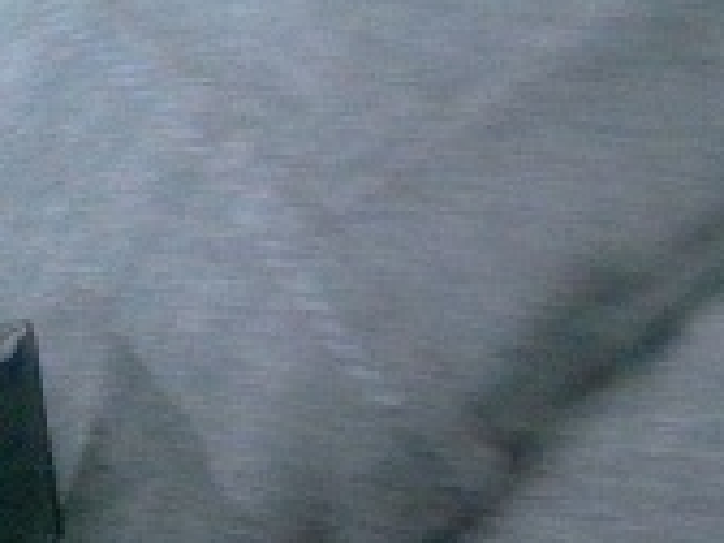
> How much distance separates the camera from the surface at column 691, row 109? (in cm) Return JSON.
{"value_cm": 9.6}
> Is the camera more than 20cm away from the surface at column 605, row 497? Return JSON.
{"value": false}
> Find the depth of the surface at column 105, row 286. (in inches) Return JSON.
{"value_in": 4.1}
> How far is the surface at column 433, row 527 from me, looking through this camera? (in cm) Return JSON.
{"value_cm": 8.8}
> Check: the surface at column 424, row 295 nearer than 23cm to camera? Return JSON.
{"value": true}
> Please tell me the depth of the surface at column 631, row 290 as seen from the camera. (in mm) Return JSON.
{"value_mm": 93}
